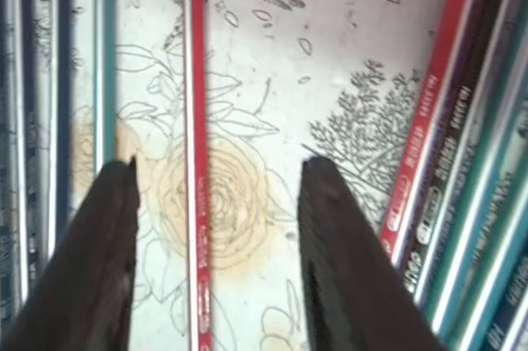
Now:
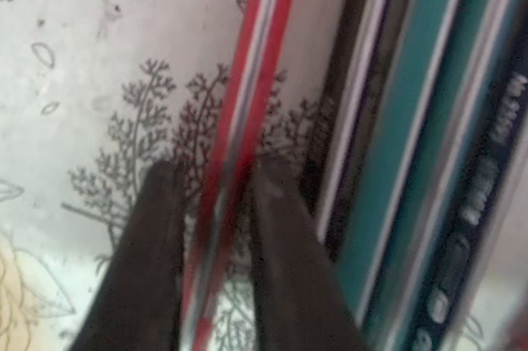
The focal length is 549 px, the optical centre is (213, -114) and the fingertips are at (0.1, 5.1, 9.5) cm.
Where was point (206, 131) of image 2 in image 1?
[401, 110]
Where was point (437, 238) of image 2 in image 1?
out of view
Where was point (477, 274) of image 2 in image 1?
out of view
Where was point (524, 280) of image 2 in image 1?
out of view
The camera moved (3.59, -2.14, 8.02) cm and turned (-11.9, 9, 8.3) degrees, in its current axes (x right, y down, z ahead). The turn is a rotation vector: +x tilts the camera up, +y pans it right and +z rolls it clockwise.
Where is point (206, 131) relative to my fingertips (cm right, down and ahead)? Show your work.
Match in image 1: (401, 110)
Lens distortion: small
Without the rotation = (401, 110) rotated by (11.9, -9, -8.3) degrees = (321, -41)
Parallax in y = -41 - 131 = -172 px
Pixels from centre = -41 - (-114) = 73 px
Depth = (focal length · move down - pixels from centre · move ahead) / parallax = (549 · (-2.14) - 73 · 8.02) / (-172) = (-1174.86 - 585.46) / (-172) = -1760.32 / (-172) = 10.2 cm
Right of the camera ≈ -0.1 cm
Down from the camera ≈ 4.2 cm
Offset = (right, down, depth) - fingertips = (-0.1, 4.2, 10.2) - (0.1, 5.1, 9.5) = (-0.2, -0.9, 0.7) cm
Between the fingers? maybe
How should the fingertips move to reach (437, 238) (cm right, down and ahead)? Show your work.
Match in image 1: out of view, so can't triangulate
Depth ≈ 9.2 cm
Right of the camera ≈ 3.7 cm
Down from the camera ≈ 5.5 cm
Offset = (right, down, depth) - fingertips = (3.7, 5.5, 9.2) - (0.1, 5.1, 9.5) = (3.6, 0.4, -0.3) cm
Between the fingers? maybe
